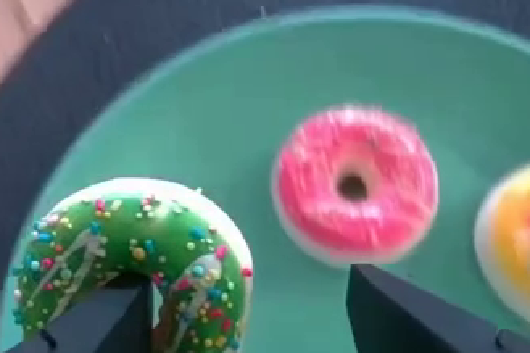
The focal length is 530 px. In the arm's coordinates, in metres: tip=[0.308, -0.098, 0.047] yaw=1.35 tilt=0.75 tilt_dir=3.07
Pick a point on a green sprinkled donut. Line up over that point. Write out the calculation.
Green sprinkled donut: pixel (134, 224)
Where the gripper would land: (262, 284)
Offset right in the picture ≈ -0.022 m
Offset up in the picture ≈ 0.007 m
Picture right, in the arm's axes = (cos(yaw), sin(yaw)) = (cos(1.35), sin(1.35)) = (0.219, 0.976)
Picture up, in the arm's axes = (-sin(yaw), cos(yaw)) = (-0.976, 0.219)
Move = offset right * picture right + offset up * picture up = -0.022 * (0.219, 0.976) + 0.007 * (-0.976, 0.219) = (-0.012, -0.020) m
Goal = tip + move = (0.308, -0.098) + (-0.012, -0.020) = (0.296, -0.118) m
Length of the move = sqrt((-0.012)^2 + (-0.020)^2) = 0.023 m
Lined up to begin with (within 0.02 m)? 0.023 >= 0.02, so no
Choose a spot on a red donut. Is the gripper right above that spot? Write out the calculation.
Red donut: pixel (353, 171)
Where the gripper would land: (262, 284)
Offset right in the picture ≈ 0.028 m
Offset up in the picture ≈ 0.044 m
Picture right, in the arm's axes = (cos(yaw), sin(yaw)) = (cos(1.35), sin(1.35)) = (0.219, 0.976)
Picture up, in the arm's axes = (-sin(yaw), cos(yaw)) = (-0.976, 0.219)
Move = offset right * picture right + offset up * picture up = 0.028 * (0.219, 0.976) + 0.044 * (-0.976, 0.219) = (-0.037, 0.037) m
Goal = tip + move = (0.308, -0.098) + (-0.037, 0.037) = (0.271, -0.061) m
Length of the move = sqrt((-0.037)^2 + 0.037^2) = 0.052 m
Lined up (within 0.02 m)? 0.052 >= 0.02, so no
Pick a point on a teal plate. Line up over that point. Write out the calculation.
Teal plate: pixel (508, 107)
Where the gripper would land: (262, 284)
Offset right in the picture ≈ 0.080 m
Offset up in the picture ≈ 0.067 m
Picture right, in the arm's axes = (cos(yaw), sin(yaw)) = (cos(1.35), sin(1.35)) = (0.219, 0.976)
Picture up, in the arm's axes = (-sin(yaw), cos(yaw)) = (-0.976, 0.219)
Move = offset right * picture right + offset up * picture up = 0.080 * (0.219, 0.976) + 0.067 * (-0.976, 0.219) = (-0.048, 0.093) m
Goal = tip + move = (0.308, -0.098) + (-0.048, 0.093) = (0.260, -0.005) m
Length of the move = sqrt((-0.048)^2 + 0.093^2) = 0.105 m
Lined up to begin with (within 0.02 m)? 0.105 >= 0.02, so no
